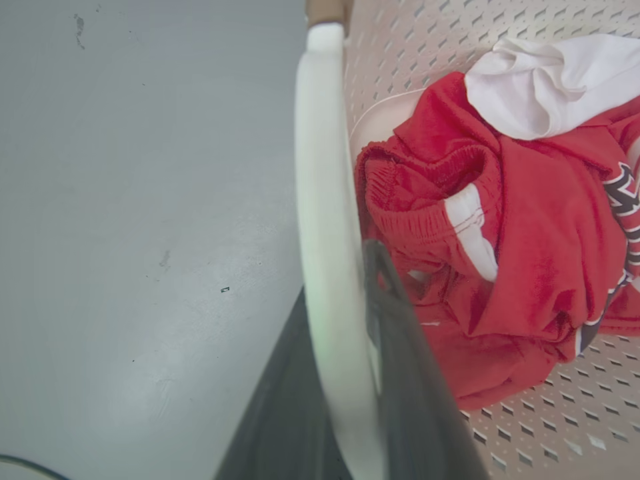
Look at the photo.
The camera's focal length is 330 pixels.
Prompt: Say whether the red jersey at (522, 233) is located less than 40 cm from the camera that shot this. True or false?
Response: True

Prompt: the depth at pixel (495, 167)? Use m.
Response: 0.206

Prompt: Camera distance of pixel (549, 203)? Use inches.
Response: 7.5

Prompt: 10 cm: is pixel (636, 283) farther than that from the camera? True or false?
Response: True

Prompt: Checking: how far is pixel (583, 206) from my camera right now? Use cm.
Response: 19.1

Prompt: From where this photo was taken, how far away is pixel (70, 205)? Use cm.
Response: 37.7

